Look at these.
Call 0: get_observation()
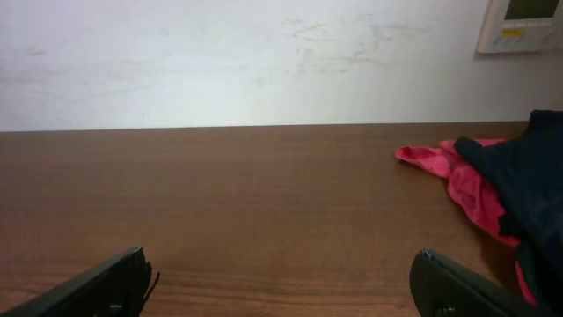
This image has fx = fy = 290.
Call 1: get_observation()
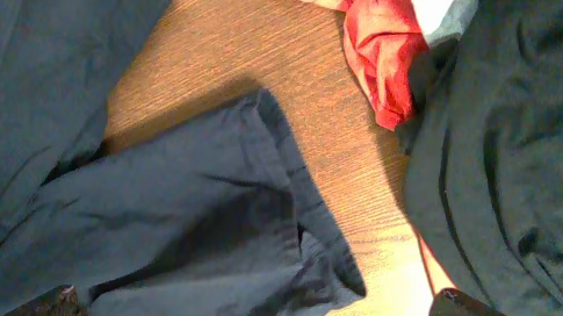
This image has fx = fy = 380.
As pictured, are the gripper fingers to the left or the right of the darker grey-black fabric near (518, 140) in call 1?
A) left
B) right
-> A)
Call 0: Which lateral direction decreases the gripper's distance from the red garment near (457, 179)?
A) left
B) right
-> B)
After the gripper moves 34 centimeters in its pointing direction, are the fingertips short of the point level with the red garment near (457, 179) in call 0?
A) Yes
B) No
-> B)
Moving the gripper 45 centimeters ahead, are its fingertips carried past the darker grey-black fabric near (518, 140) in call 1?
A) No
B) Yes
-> B)
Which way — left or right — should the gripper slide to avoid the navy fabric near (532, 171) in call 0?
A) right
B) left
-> B)
